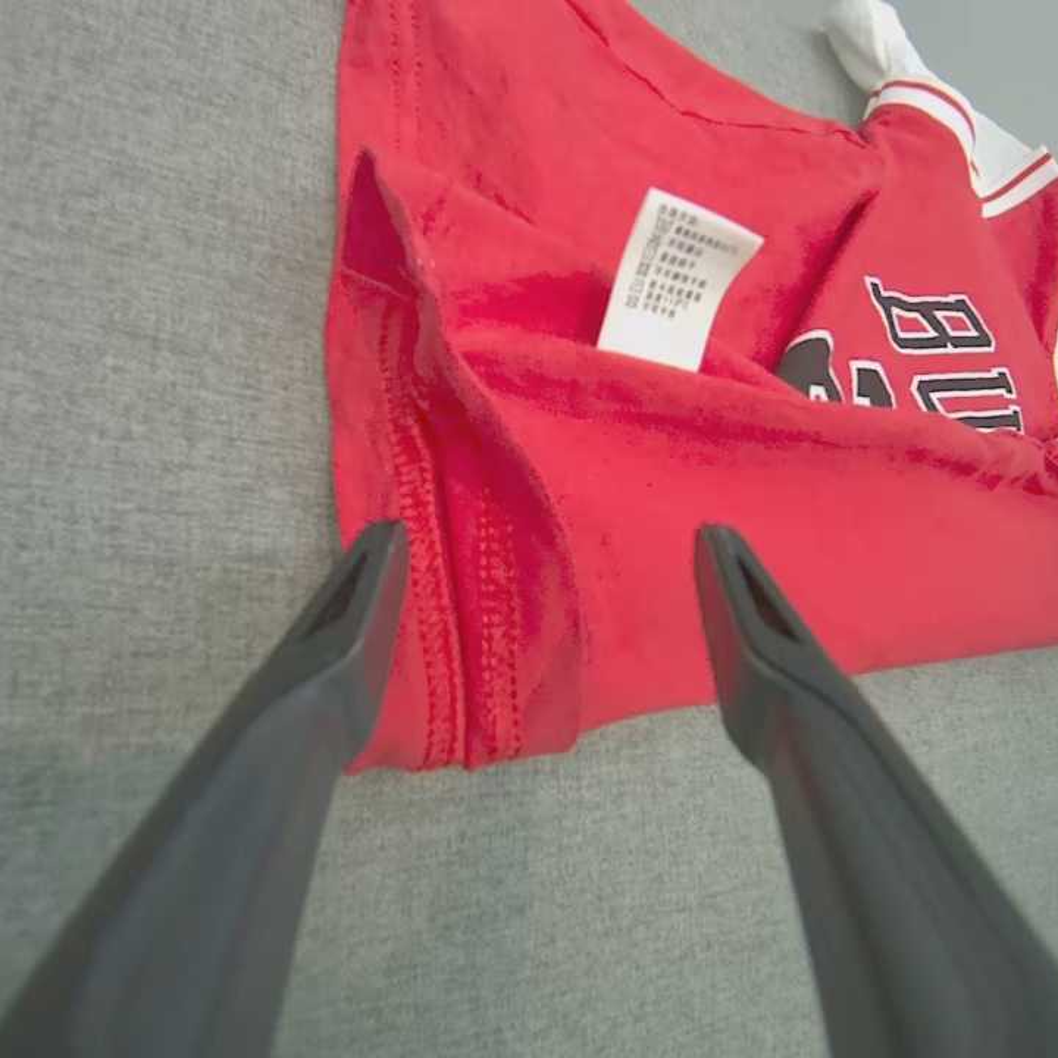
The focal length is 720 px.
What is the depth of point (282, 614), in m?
0.126
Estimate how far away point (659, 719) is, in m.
0.164
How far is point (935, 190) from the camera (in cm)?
28.4
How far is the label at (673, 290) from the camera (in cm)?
14.8
